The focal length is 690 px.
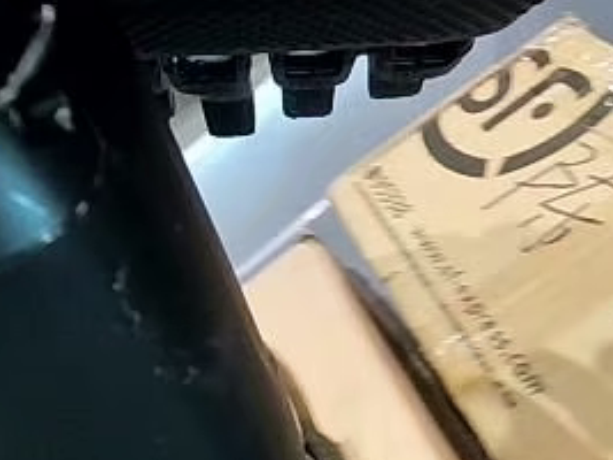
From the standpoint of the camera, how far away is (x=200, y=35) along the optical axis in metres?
0.072

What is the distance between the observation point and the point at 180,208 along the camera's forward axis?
6.5 cm

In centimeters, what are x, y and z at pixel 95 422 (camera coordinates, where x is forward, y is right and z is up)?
(6.0, -1.9, -1.8)

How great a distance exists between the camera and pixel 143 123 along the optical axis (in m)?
0.062

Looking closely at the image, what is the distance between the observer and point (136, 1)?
0.211 feet

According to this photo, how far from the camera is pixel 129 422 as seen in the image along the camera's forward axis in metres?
0.061

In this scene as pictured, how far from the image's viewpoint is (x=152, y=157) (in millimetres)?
63

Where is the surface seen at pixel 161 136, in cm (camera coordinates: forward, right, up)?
(6.5, -1.4, 0.9)

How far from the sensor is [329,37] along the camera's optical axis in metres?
0.075

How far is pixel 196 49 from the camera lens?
7.5 cm

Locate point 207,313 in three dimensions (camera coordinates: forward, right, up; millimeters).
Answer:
(66, -10, -8)

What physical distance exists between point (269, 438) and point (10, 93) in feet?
0.141

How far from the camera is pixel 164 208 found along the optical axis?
0.063 meters
